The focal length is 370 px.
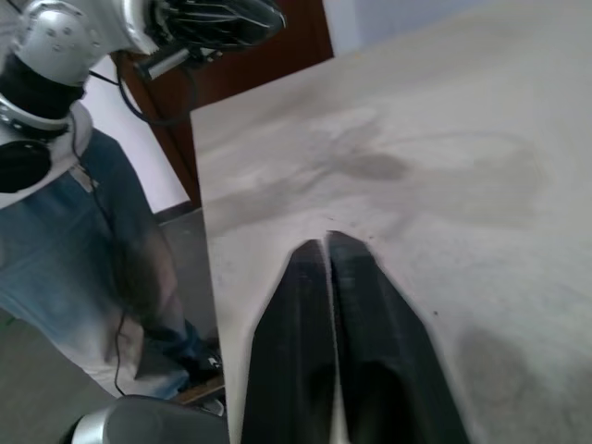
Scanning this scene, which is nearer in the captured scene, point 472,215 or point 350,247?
point 350,247

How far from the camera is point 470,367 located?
0.642 ft

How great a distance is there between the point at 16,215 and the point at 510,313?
597 millimetres

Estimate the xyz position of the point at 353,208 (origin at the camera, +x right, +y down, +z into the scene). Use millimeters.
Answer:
(56, -13, 334)

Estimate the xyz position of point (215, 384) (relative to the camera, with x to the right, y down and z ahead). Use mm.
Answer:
(-196, 411, 926)

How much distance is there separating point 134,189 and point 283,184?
1.443 ft

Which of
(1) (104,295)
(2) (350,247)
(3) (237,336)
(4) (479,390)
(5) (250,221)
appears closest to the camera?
(2) (350,247)

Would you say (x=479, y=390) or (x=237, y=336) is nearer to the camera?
(x=479, y=390)

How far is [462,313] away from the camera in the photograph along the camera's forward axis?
0.221 meters

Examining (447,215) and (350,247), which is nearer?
(350,247)

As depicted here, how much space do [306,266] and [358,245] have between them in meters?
0.014

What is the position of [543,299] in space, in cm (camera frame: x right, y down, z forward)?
(14.7, 4.5, 21.2)

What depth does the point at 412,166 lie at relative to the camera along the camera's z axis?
0.357 m

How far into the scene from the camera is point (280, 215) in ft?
1.183

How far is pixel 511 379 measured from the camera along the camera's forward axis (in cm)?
18.5

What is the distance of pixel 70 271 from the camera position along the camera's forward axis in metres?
0.601

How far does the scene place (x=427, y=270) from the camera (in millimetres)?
254

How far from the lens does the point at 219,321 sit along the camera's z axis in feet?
0.913

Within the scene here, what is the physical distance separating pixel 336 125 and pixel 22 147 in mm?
339

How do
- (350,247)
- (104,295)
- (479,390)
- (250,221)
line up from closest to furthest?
(350,247) < (479,390) < (250,221) < (104,295)

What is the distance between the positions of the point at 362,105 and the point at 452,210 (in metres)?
0.257

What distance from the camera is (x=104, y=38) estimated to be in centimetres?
27.0

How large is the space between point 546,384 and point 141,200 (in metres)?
0.725
